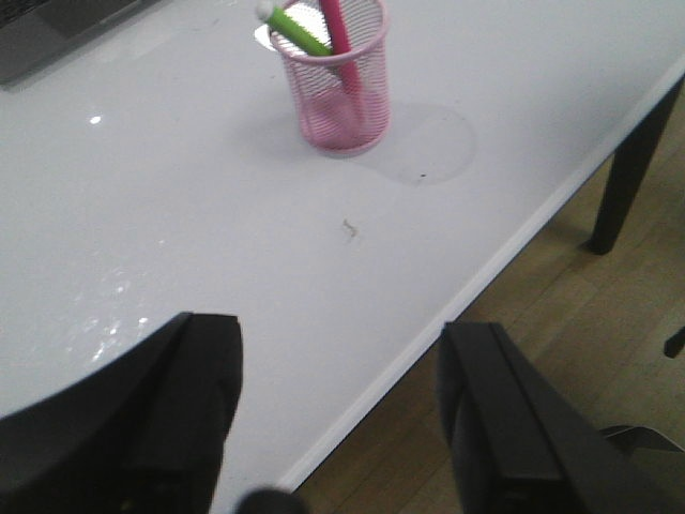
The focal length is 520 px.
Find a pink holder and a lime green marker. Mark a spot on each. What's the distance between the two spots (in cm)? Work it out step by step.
Pink holder: pixel (338, 91), depth ≈ 38.1 cm
Lime green marker: pixel (295, 38), depth ≈ 37.6 cm
Difference across the image ≈ 4.8 cm
Depth difference = 38.1 − 37.6 = 0.5 cm
Total distance = √(difference across the image² + depth difference²) = √(4.8² + 0.5²) = 4.8 cm
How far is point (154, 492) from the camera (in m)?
0.08
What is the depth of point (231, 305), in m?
0.37
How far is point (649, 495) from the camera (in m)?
0.07
